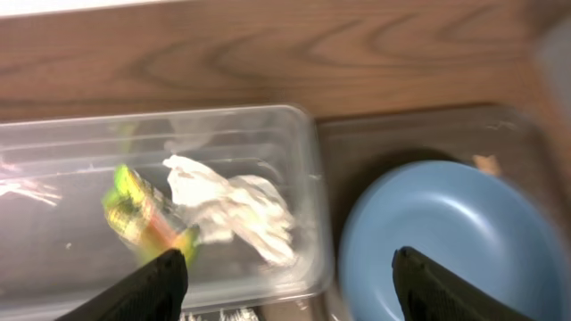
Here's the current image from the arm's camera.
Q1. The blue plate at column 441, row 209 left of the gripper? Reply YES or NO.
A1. NO.

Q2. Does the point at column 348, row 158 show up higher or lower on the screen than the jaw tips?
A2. Higher.

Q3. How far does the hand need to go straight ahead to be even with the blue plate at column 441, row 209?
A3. 7.2 in.

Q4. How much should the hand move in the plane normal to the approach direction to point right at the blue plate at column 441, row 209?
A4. Right 6.5 in, down 4.3 in.

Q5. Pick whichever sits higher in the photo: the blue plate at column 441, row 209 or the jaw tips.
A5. The blue plate at column 441, row 209.

